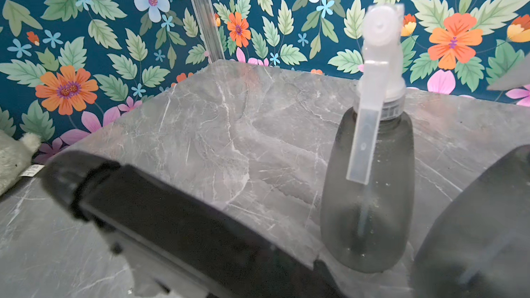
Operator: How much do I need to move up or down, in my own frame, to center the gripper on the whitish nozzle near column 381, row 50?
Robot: up 0.074m
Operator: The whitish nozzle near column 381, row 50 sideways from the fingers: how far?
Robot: right 0.049m
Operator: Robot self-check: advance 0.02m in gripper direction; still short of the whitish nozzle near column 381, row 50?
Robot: yes
